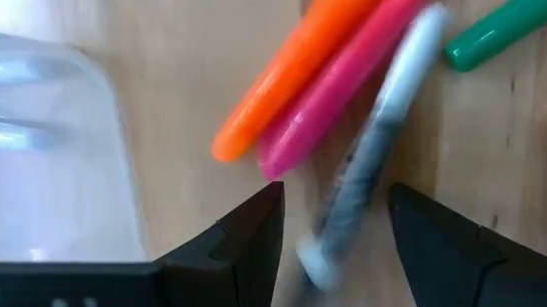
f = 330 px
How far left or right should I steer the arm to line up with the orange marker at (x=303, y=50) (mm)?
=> Left: 13 millimetres
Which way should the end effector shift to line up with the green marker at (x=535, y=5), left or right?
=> Right
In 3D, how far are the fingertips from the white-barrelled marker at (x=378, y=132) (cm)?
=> 3 centimetres
